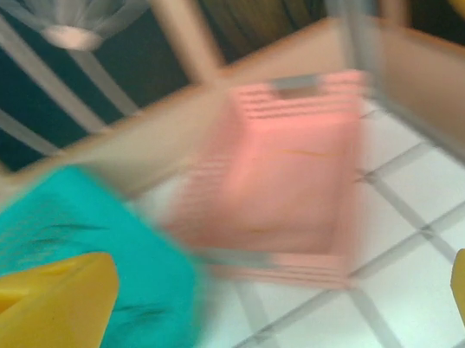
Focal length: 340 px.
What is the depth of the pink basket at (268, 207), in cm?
44.1
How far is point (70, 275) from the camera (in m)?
0.077
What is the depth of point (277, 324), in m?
0.337
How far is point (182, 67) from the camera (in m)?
0.514
